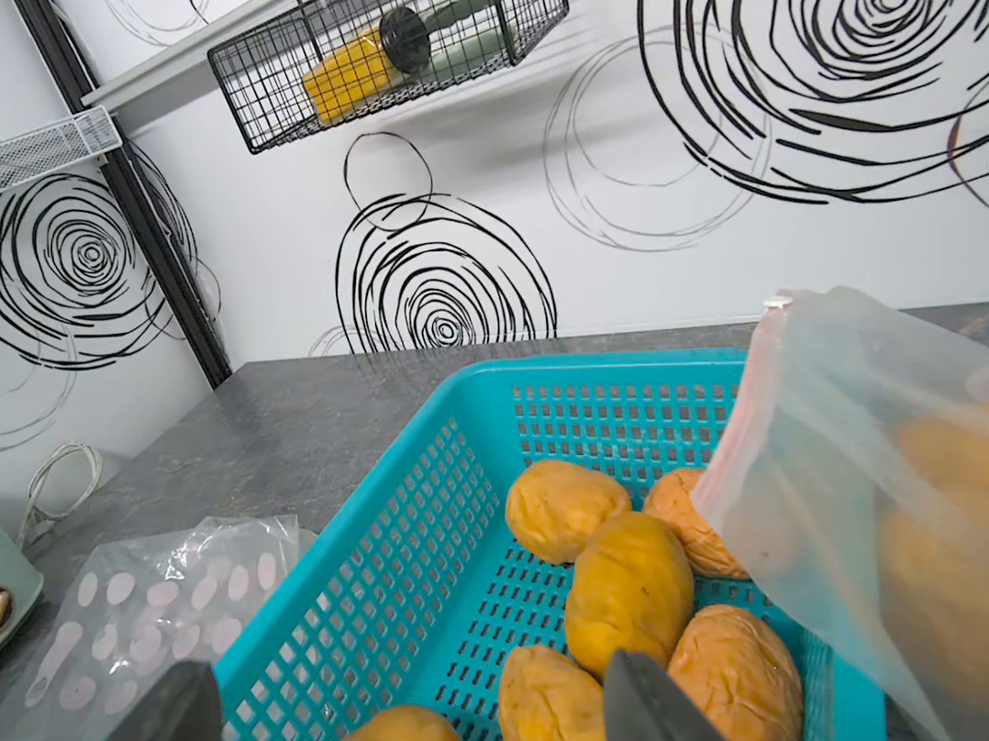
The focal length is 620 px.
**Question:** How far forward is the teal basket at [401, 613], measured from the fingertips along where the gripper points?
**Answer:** About 206 millimeters.

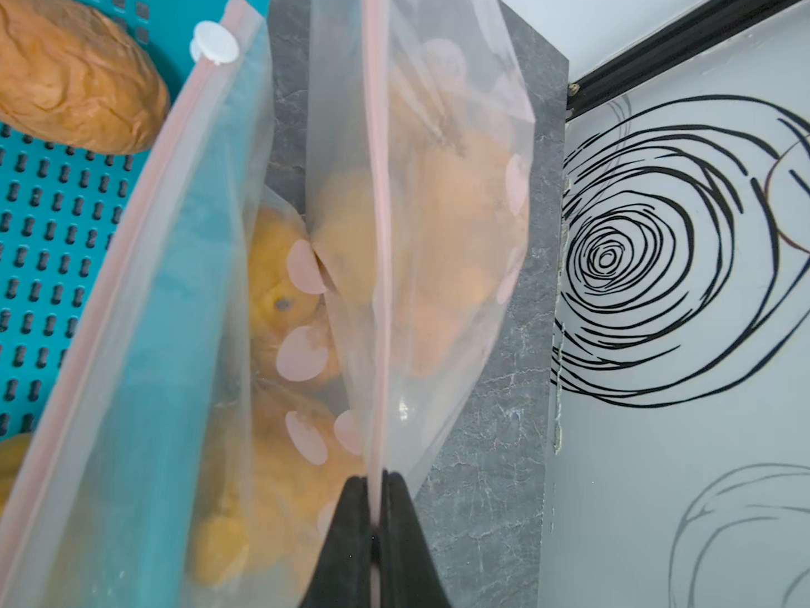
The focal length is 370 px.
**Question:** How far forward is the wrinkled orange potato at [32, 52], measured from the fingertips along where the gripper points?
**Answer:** About 125 millimeters.

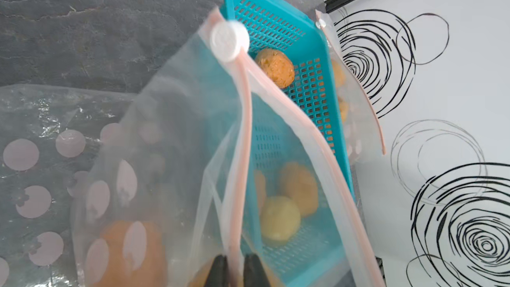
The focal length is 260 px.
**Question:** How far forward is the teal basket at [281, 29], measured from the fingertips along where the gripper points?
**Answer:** About 381 millimeters.

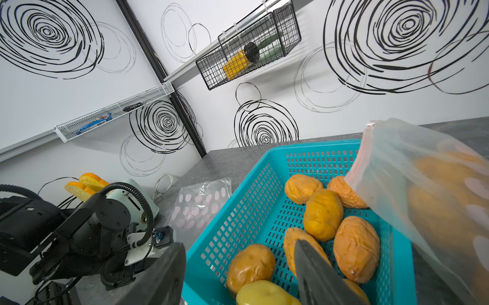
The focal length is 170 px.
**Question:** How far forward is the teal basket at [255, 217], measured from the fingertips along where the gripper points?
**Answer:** About 209 millimeters.

